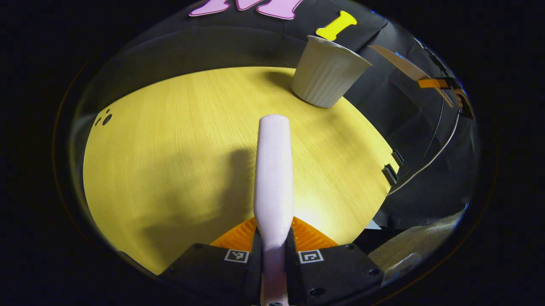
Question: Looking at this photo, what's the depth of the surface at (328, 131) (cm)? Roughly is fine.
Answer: About 33 cm

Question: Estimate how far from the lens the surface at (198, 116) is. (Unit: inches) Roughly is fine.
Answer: About 10 in

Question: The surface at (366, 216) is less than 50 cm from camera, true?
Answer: Yep

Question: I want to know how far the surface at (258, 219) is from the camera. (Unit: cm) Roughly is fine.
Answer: About 10 cm

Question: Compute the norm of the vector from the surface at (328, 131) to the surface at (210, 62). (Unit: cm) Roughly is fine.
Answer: About 46 cm

